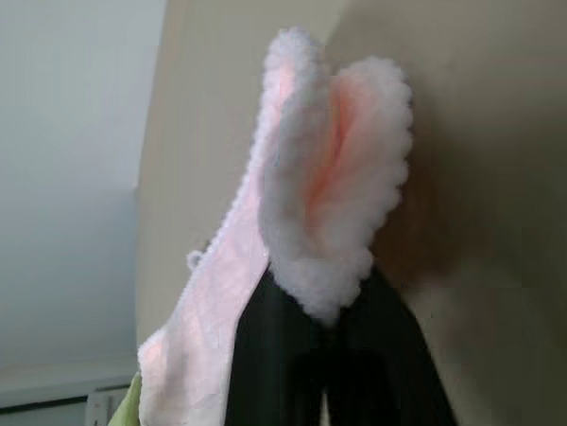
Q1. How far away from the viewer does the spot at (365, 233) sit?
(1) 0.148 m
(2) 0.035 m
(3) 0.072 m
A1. (3)

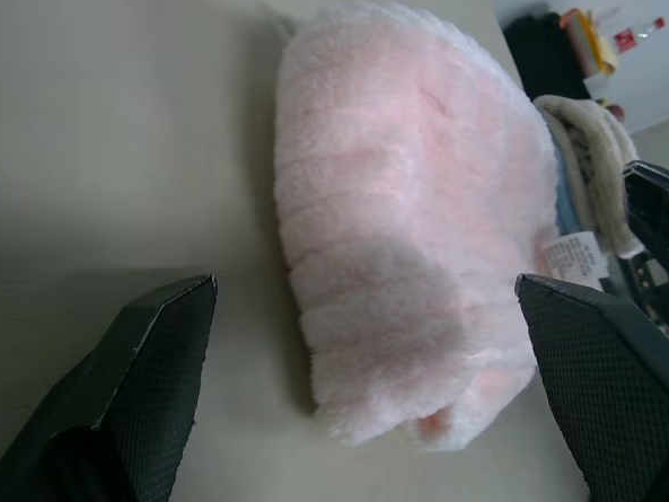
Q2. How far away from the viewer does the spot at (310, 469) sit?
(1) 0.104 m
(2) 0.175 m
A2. (1)

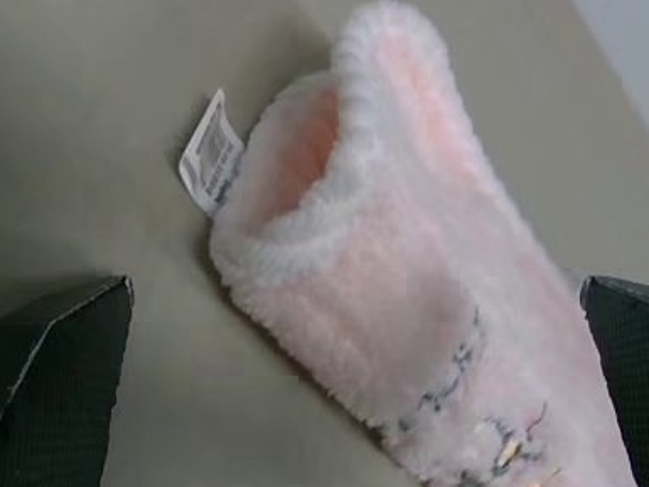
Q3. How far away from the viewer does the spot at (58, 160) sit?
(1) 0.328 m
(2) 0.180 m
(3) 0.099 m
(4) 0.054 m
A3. (3)

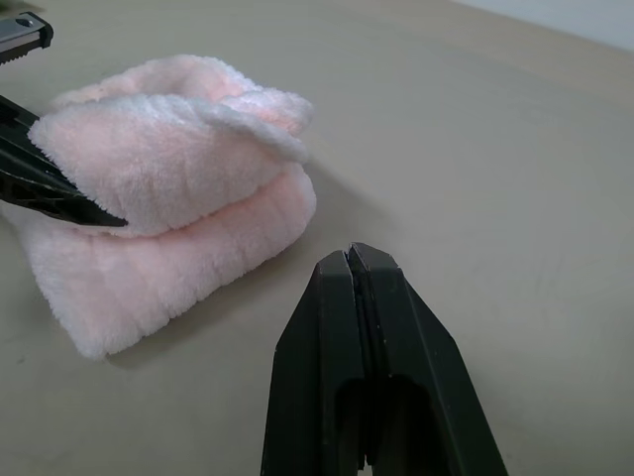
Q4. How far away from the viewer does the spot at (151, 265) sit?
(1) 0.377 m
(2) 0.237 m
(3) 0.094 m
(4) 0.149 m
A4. (4)

